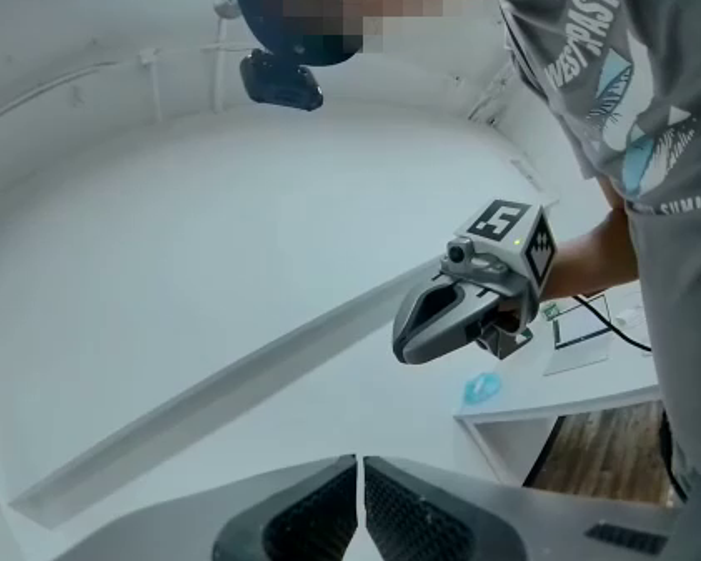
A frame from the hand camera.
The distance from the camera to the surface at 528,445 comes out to 103 centimeters.
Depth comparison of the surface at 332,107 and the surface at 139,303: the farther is the surface at 332,107.
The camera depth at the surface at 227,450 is 69 centimeters.
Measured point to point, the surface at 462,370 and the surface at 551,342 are 45 centimeters apart.
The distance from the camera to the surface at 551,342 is 94 centimeters.
